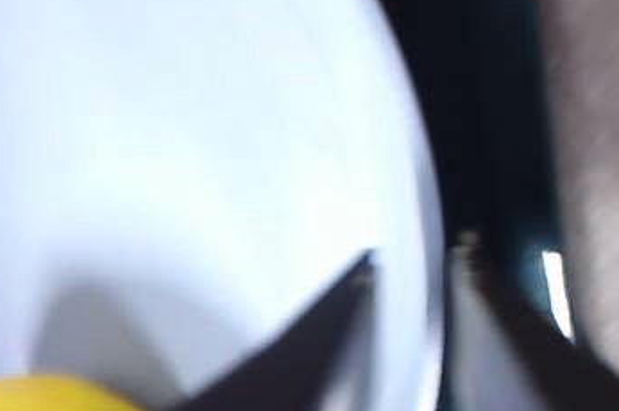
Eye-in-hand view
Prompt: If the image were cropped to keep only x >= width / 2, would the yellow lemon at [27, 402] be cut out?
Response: Yes.

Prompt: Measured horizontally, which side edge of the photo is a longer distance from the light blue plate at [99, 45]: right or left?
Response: Right.

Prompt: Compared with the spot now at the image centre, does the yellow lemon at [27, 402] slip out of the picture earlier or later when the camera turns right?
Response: Earlier.

